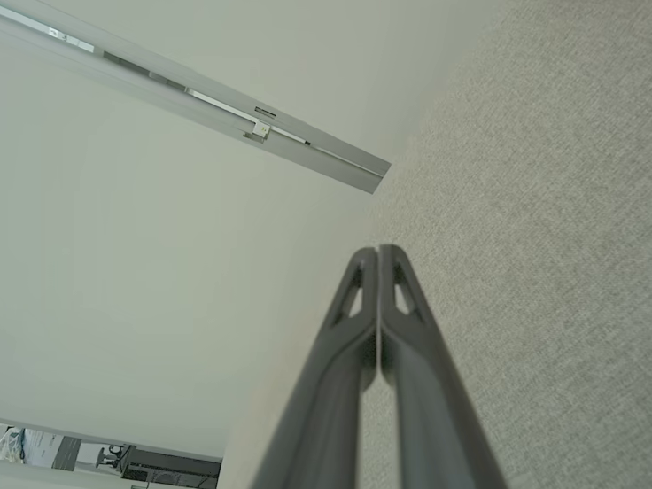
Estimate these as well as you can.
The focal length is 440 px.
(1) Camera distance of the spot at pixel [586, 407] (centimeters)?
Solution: About 16.0 cm
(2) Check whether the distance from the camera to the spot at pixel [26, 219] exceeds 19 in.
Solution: Yes
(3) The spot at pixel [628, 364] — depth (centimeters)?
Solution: About 14.9 cm
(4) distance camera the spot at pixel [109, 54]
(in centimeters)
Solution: About 70.2 cm
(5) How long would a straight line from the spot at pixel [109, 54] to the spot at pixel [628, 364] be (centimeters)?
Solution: About 79.3 cm
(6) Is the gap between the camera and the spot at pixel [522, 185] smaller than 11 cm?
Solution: No
